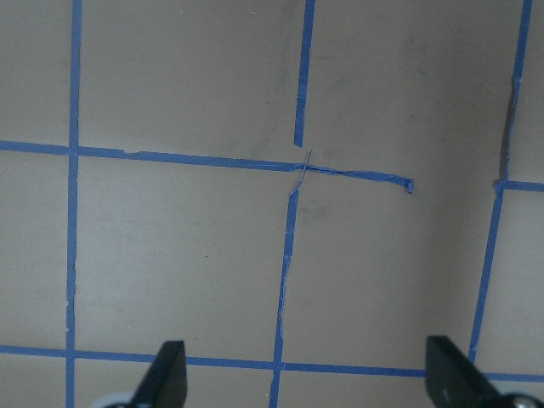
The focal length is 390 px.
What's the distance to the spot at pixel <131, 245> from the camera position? Around 0.446 meters.
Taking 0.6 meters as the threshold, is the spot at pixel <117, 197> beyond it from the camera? No
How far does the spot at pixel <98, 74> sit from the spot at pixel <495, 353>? Straight line: 0.564 meters.
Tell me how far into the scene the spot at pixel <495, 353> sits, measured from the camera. The depth is 0.483 meters.
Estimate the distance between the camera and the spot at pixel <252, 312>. Depth: 0.463 meters.
